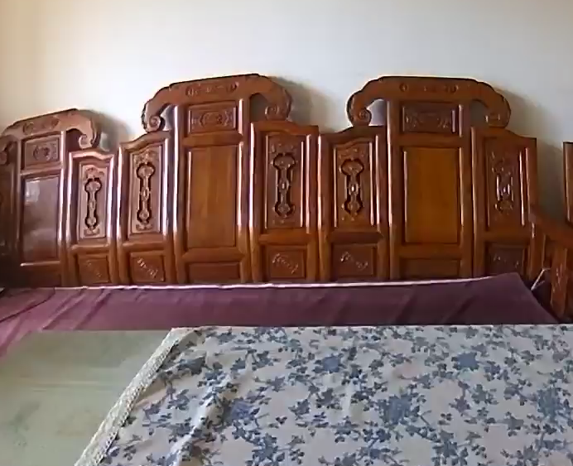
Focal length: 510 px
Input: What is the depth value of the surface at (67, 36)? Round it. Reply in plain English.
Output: The image puts the surface at (67, 36) at a depth of 6 ft.
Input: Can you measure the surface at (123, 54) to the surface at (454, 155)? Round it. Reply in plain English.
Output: In the real scene, the surface at (123, 54) and the surface at (454, 155) are separated by 4 ft, point to point.
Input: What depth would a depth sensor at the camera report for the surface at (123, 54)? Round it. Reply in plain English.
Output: The range from the camera to the surface at (123, 54) is 6 ft.
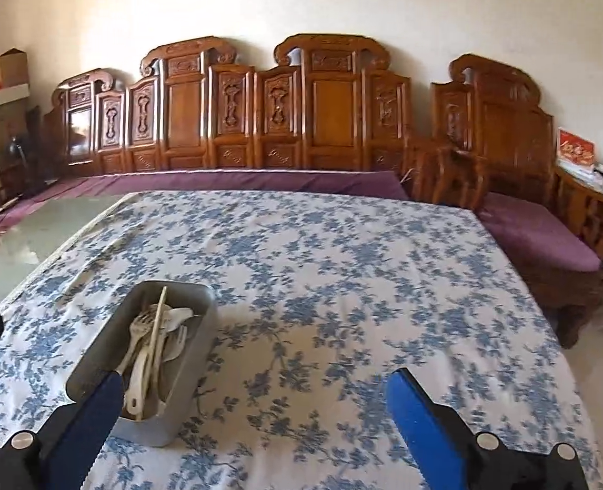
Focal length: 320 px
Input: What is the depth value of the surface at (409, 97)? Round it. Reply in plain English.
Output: The image puts the surface at (409, 97) at a depth of 4 ft.
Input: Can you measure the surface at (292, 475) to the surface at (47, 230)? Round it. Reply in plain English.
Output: In the real scene, the surface at (292, 475) and the surface at (47, 230) are separated by 3 ft, point to point.
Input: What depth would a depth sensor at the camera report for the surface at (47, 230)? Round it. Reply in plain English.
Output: The range from the camera to the surface at (47, 230) is 2 ft.
